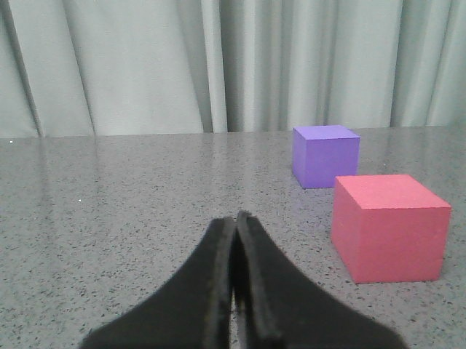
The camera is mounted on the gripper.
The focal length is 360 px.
Suppose a depth sensor read the purple cube at (325,150) as exactly as far away as the pink-red cube at (390,222), and the reading for the pink-red cube at (390,222) was accurate. Was the reading for the purple cube at (325,150) too low or too high?
too low
Suppose the lens is sharp at the distance of the pink-red cube at (390,222). Is the purple cube at (325,150) blurry from being behind the focus or in front of the focus?
behind the focus
For the purple cube at (325,150) to come early in a sideways sweep across the picture, which side should the sweep start on, left or right?
right
